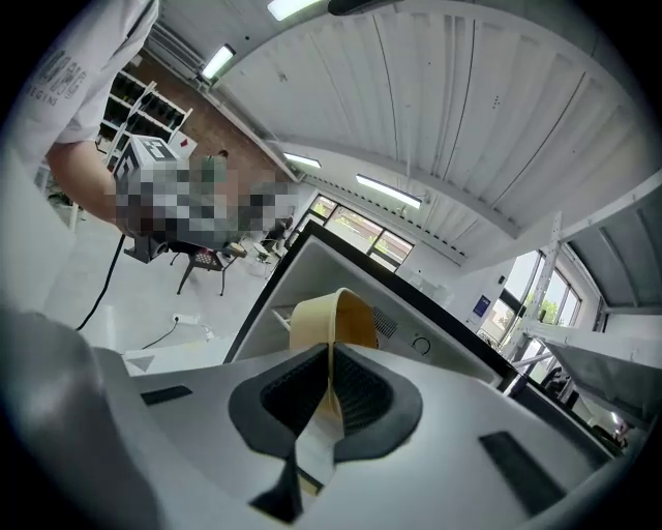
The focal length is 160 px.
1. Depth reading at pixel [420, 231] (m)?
3.42
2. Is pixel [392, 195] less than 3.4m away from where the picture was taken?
Yes.
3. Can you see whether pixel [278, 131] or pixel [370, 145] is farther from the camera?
pixel [278, 131]
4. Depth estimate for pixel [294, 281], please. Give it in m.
0.30
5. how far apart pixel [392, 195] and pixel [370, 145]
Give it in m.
0.86
